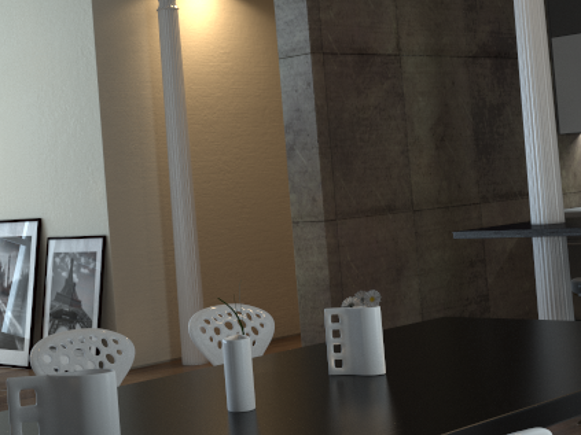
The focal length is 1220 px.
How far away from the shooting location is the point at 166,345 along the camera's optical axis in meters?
9.10

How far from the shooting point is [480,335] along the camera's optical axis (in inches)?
161

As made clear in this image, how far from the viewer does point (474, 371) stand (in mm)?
3405

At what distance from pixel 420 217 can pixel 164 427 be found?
531cm

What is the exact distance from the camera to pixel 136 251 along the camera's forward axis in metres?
8.91

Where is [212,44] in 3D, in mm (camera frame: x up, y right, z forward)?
(1367, -616, 9563)

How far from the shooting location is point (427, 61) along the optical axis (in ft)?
26.8

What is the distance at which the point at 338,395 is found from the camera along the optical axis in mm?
3152

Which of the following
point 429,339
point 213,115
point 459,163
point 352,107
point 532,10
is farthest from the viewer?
point 213,115

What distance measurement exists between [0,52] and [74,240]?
1.73m

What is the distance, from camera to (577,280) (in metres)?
6.11

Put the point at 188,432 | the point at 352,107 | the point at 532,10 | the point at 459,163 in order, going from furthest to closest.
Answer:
the point at 459,163
the point at 352,107
the point at 532,10
the point at 188,432

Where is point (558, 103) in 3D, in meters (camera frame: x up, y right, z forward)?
(0.85, 1.97, 9.29)

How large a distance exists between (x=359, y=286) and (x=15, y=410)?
196 inches

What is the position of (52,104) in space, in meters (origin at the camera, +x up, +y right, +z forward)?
(0.85, -1.80, 9.08)

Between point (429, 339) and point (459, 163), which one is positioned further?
point (459, 163)

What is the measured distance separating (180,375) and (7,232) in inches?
245

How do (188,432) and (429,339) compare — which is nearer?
(188,432)

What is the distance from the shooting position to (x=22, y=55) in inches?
366

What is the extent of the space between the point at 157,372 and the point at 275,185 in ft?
6.99

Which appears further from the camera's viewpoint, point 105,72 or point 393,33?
point 105,72

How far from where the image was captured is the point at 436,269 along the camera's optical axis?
320 inches

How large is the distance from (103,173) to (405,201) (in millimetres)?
2237
